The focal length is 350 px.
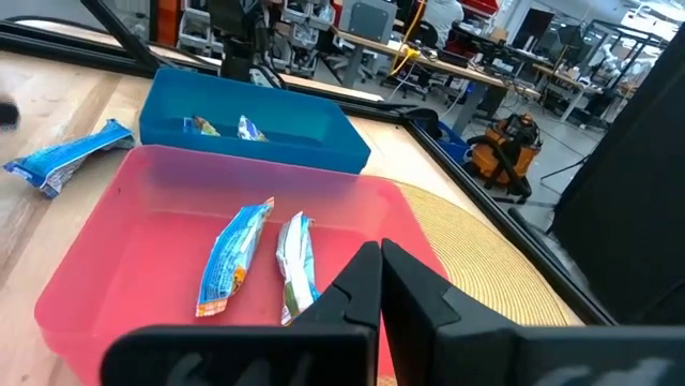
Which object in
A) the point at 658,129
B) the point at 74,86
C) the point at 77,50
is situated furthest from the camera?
the point at 658,129

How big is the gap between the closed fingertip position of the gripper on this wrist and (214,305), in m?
0.181

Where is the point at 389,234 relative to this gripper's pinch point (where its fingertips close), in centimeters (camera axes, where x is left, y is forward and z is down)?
(-3.6, 25.2, 2.2)

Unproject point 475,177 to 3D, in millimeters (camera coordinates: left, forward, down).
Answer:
(-1085, 2854, -145)

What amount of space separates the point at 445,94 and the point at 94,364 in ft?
13.919

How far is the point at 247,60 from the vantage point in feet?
1.962

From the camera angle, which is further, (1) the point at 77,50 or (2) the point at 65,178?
(1) the point at 77,50

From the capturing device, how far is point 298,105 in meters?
0.524

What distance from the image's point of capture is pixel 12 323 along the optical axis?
21.5cm

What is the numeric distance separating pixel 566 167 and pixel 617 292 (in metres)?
2.208

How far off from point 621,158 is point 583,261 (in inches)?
27.89

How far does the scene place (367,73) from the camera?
3009mm

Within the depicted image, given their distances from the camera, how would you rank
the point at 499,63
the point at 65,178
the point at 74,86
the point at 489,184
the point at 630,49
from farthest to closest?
the point at 630,49 > the point at 499,63 > the point at 489,184 > the point at 74,86 > the point at 65,178

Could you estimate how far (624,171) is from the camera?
216.7cm

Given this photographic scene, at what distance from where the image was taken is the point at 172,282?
27.1 centimetres

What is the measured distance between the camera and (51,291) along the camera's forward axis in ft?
0.574

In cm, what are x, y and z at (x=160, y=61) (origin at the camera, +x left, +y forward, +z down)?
(30.4, 56.8, -22.0)

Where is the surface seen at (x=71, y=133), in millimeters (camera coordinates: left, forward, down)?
(307, 386, -69)

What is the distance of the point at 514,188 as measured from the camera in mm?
2781

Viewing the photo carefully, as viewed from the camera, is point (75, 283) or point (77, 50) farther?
point (77, 50)

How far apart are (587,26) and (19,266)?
6085mm

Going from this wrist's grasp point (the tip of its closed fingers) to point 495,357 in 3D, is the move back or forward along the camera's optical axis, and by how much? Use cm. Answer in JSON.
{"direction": "back", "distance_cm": 7.2}

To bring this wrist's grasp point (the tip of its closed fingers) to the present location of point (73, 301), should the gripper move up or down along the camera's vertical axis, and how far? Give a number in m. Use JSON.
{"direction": "down", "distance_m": 0.043}

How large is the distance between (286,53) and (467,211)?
6.183 ft

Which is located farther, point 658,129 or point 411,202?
point 658,129

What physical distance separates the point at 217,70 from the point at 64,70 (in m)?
0.224

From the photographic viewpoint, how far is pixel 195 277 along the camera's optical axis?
281mm
